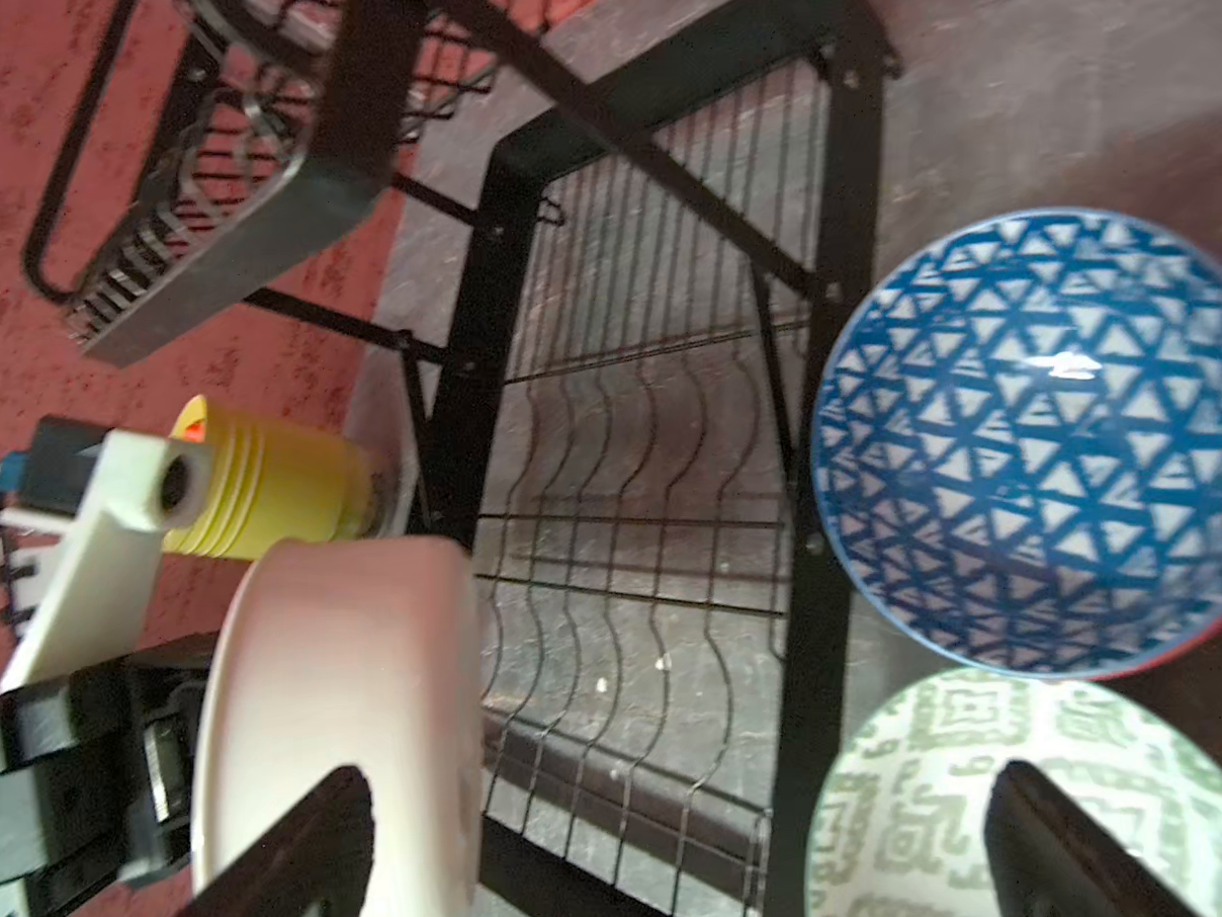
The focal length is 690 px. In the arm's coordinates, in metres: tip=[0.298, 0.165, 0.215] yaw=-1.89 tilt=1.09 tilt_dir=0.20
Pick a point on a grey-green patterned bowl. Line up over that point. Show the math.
Grey-green patterned bowl: pixel (921, 858)
Going straight down, the gripper lands at: (1072, 765)
Offset right in the image ≈ -0.040 m
Offset up in the image ≈ -0.025 m
Image right, in the arm's axes = (cos(yaw), sin(yaw)) = (cos(-1.89), sin(-1.89)) = (-0.314, -0.949)
Image up, in the arm's axes = (-sin(yaw), cos(yaw)) = (0.949, -0.314)
Move = offset right × image right + offset up × image up = -0.040 × (-0.314, -0.949) + (-0.025) × (0.949, -0.314) = (-0.011, 0.046) m
Goal = tip + move = (0.298, 0.165) + (-0.011, 0.046) = (0.287, 0.211) m
Distance to move = √((-0.011)² + 0.046²) = 0.047 m
Already lined up (within 0.02 m)? 0.047 ≥ 0.02, so no
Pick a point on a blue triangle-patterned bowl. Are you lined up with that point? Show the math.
Blue triangle-patterned bowl: pixel (1057, 438)
Going straight down, the gripper lands at: (1072, 765)
Offset right in the image ≈ 0.027 m (as if seen from straight overhead; perspective puts the point's pixel left of the landing spot)
Offset up in the image ≈ 0.089 m
Image right, in the arm's axes = (cos(yaw), sin(yaw)) = (cos(-1.89), sin(-1.89)) = (-0.314, -0.949)
Image up, in the arm's axes = (-sin(yaw), cos(yaw)) = (0.949, -0.314)
Move = offset right × image right + offset up × image up = 0.027 × (-0.314, -0.949) + 0.089 × (0.949, -0.314) = (0.076, -0.054) m
Goal = tip + move = (0.298, 0.165) + (0.076, -0.054) = (0.374, 0.111) m
Distance to move = √(0.076² + (-0.054)²) = 0.093 m
Lined up (within 0.02 m)? 0.093 ≥ 0.02, so no
